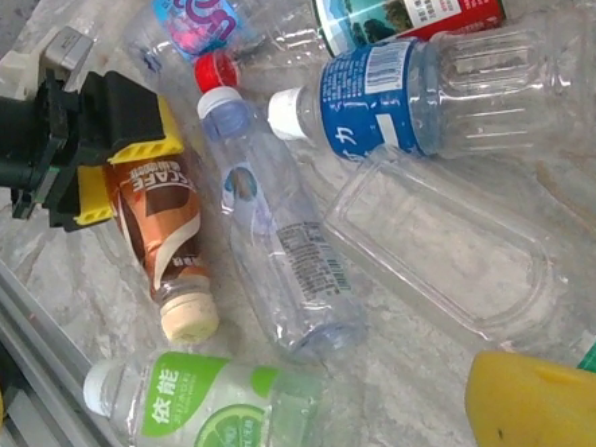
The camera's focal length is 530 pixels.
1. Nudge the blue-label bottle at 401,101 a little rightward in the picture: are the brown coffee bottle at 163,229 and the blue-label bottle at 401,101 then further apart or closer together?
further apart
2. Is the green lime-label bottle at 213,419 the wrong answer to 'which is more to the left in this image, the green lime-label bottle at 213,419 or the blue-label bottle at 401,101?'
no
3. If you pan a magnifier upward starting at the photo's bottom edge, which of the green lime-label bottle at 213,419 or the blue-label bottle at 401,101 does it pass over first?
the green lime-label bottle
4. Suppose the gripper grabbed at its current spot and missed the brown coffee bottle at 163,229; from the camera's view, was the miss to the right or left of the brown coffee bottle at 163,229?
right
